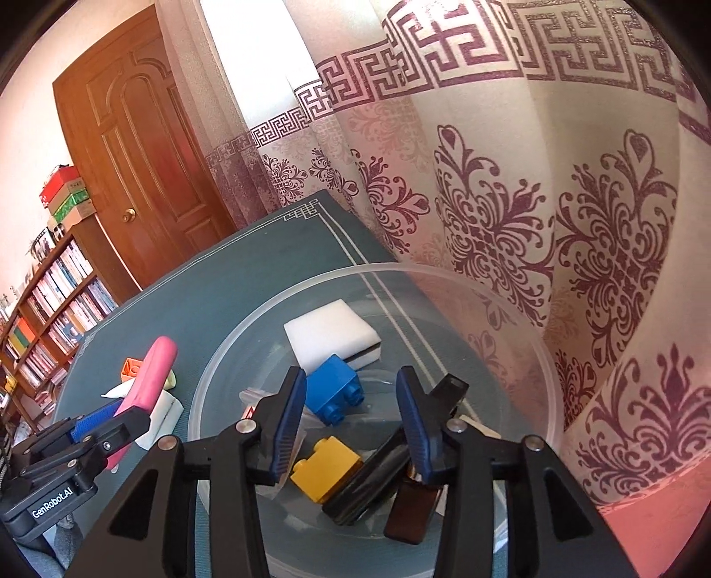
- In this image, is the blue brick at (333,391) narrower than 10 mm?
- no
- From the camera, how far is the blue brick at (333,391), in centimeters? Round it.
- 14 cm
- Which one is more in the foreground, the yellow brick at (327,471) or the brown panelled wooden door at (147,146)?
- the yellow brick
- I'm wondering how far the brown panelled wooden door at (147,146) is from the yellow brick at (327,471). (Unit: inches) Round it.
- 59 in
